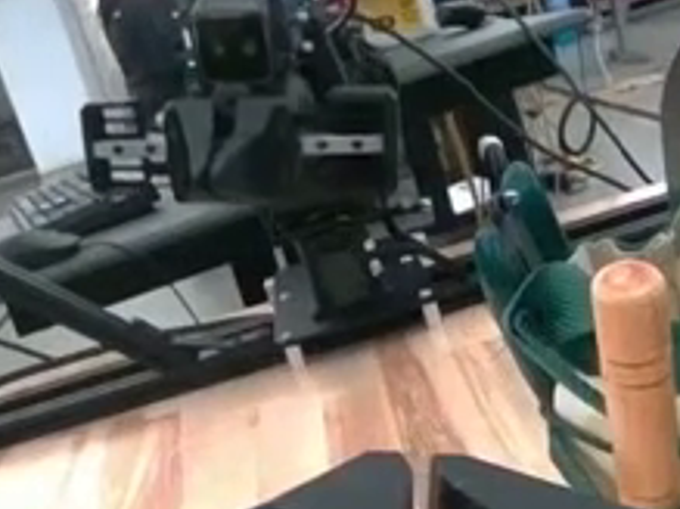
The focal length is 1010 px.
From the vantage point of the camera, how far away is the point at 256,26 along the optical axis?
22.97 inches

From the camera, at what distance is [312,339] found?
2.474 ft

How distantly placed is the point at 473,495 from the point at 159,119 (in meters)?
0.547

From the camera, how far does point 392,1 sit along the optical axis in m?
1.450

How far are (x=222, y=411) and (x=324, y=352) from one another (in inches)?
3.81

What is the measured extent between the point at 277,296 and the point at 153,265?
0.302m

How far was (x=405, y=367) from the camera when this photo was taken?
2.223 ft

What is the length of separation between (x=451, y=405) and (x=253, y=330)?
0.249 m

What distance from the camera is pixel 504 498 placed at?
80mm

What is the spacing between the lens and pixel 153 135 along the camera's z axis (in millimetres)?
608

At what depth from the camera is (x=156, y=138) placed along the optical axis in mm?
608

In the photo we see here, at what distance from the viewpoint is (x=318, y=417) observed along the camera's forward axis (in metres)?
0.644

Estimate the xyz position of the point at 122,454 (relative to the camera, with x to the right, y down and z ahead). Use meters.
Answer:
(-0.148, 0.137, 0.679)

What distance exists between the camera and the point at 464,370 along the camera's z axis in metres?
0.642

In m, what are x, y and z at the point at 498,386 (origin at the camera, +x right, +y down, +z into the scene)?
(0.096, 0.080, 0.608)

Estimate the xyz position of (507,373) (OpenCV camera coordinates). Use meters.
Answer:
(0.104, 0.075, 0.624)
